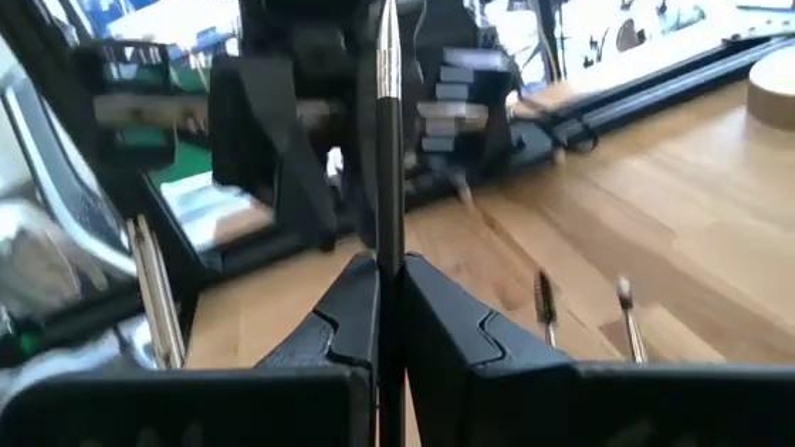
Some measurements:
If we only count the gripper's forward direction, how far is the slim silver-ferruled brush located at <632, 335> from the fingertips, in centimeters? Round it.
14 centimeters

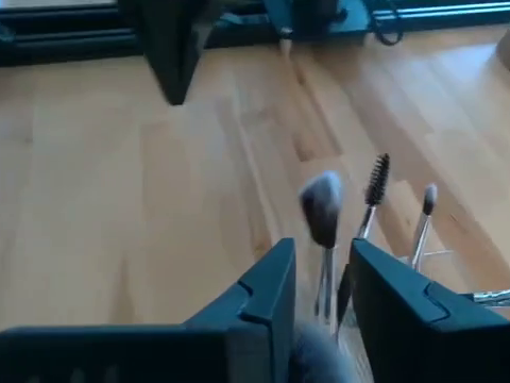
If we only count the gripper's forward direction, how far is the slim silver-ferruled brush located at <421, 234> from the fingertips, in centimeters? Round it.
15 centimeters

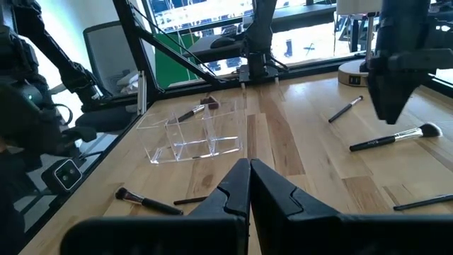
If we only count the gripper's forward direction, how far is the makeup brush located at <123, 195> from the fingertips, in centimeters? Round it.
21 centimeters

